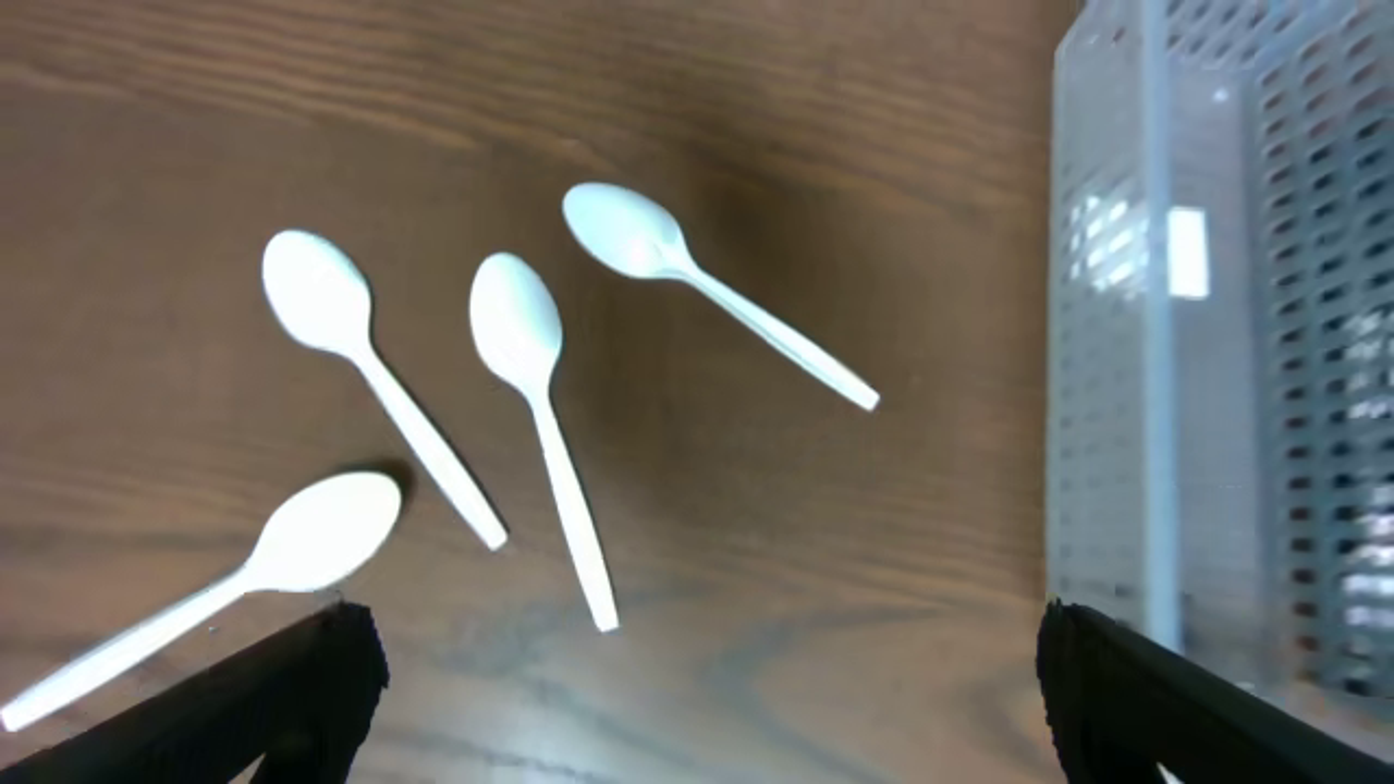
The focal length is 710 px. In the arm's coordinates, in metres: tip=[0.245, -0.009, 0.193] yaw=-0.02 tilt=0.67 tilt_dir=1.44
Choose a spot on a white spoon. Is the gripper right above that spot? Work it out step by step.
White spoon: pixel (327, 530)
Spot straight below the gripper: (653, 575)
Error right in the image ≈ -0.129 m
Error up in the image ≈ 0.015 m
Image right, in the arm's axes = (cos(yaw), sin(yaw)) = (cos(-0.02), sin(-0.02)) = (1.000, -0.020)
Image up, in the arm's axes = (-sin(yaw), cos(yaw)) = (0.020, 1.000)
Move = error right × image right + error up × image up = -0.129 × (1.000, -0.020) + 0.015 × (0.020, 1.000) = (-0.129, 0.018) m
Goal = tip + move = (0.245, -0.009) + (-0.129, 0.018) = (0.116, 0.009) m
Length of the move = √((-0.129)² + 0.018²) = 0.130 m
Lined up (within 0.02 m)? 0.130 ≥ 0.02, so no
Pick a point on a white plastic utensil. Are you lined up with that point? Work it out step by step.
White plastic utensil: pixel (515, 323)
Spot straight below the gripper: (653, 575)
Error right in the image ≈ -0.062 m
Error up in the image ≈ 0.106 m
Image right, in the arm's axes = (cos(yaw), sin(yaw)) = (cos(-0.02), sin(-0.02)) = (1.000, -0.020)
Image up, in the arm's axes = (-sin(yaw), cos(yaw)) = (0.020, 1.000)
Move = error right × image right + error up × image up = -0.062 × (1.000, -0.020) + 0.106 × (0.020, 1.000) = (-0.060, 0.107) m
Goal = tip + move = (0.245, -0.009) + (-0.060, 0.107) = (0.185, 0.098) m
Length of the move = √((-0.060)² + 0.107²) = 0.123 m
Lined up (within 0.02 m)? 0.123 ≥ 0.02, so no
